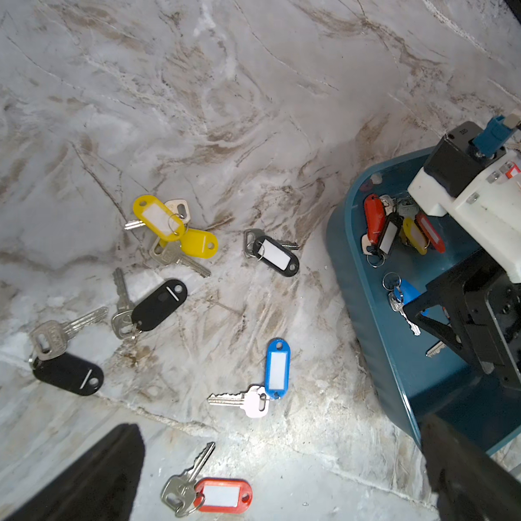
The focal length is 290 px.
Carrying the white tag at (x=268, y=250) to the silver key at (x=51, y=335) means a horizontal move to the left in the frame.
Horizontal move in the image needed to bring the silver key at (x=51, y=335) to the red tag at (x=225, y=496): right.
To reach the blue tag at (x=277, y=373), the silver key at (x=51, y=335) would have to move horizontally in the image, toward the right.
